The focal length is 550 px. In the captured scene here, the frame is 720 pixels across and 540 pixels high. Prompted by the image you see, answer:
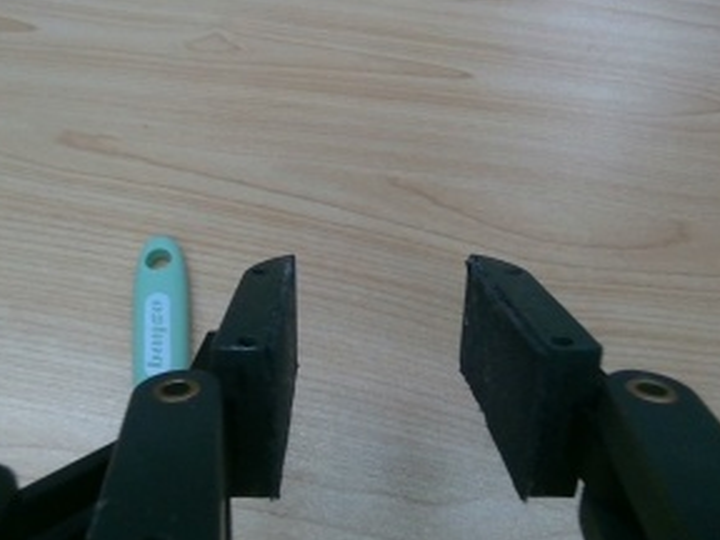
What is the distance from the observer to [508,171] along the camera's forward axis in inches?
7.46

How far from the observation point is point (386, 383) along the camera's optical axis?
150 millimetres

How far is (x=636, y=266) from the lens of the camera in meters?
0.174

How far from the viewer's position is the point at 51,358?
5.79 inches

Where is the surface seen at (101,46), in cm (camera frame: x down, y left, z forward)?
(-8.9, 10.3, 21.0)

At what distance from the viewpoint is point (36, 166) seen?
179 mm

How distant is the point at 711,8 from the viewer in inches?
9.55

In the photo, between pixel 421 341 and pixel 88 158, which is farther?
pixel 88 158

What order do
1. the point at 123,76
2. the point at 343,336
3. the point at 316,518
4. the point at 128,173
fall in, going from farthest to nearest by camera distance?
the point at 123,76 > the point at 128,173 > the point at 343,336 > the point at 316,518

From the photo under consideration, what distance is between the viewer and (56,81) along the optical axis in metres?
0.199

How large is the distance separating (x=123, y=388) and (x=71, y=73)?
0.130 metres

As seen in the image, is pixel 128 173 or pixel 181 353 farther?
pixel 128 173

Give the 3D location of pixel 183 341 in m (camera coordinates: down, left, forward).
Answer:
(0.019, 0.048, 0.147)

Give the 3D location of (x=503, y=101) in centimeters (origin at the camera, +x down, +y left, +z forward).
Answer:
(-6.4, -5.4, 20.6)

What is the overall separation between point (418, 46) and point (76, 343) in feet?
0.548

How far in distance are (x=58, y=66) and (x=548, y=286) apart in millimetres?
196

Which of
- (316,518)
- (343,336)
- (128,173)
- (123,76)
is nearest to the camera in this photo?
(316,518)

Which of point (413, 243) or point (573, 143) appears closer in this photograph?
point (413, 243)

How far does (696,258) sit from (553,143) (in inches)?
2.35

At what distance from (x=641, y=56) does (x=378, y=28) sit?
10.7 cm

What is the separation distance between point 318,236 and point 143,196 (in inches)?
2.35

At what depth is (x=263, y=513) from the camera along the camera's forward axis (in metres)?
0.132

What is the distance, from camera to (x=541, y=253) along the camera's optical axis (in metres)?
0.174
